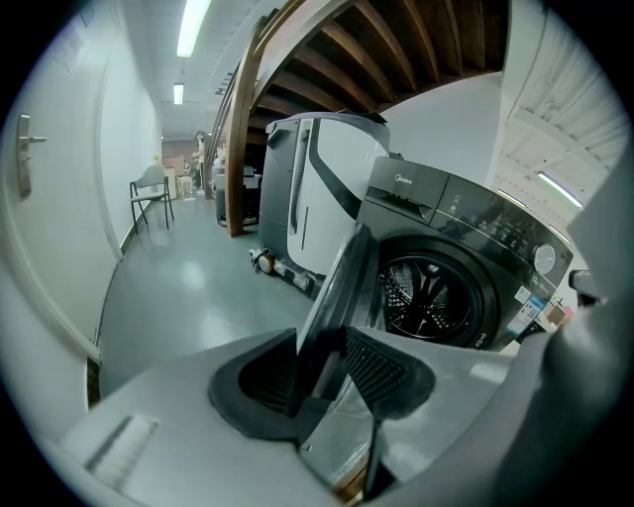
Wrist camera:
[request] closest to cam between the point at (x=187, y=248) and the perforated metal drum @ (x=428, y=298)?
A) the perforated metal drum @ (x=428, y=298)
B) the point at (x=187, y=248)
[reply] A
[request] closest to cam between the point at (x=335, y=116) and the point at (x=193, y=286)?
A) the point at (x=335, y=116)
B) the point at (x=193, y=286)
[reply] A
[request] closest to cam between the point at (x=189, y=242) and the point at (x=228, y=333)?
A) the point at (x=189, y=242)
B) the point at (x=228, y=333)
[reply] B
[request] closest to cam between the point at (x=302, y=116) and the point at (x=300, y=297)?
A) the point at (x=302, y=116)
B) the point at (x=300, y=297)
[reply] A
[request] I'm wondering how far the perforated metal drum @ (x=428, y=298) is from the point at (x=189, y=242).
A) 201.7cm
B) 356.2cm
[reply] A
